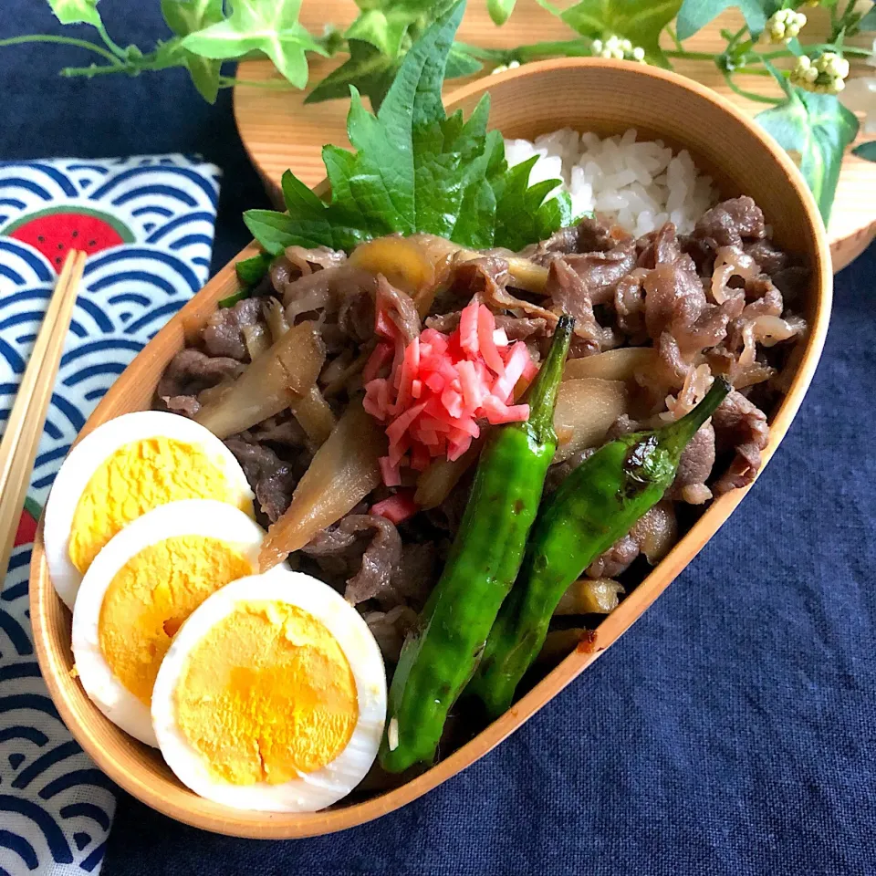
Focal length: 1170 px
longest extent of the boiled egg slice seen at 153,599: 42 mm
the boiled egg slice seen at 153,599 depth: 212 mm
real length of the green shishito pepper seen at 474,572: 85 mm
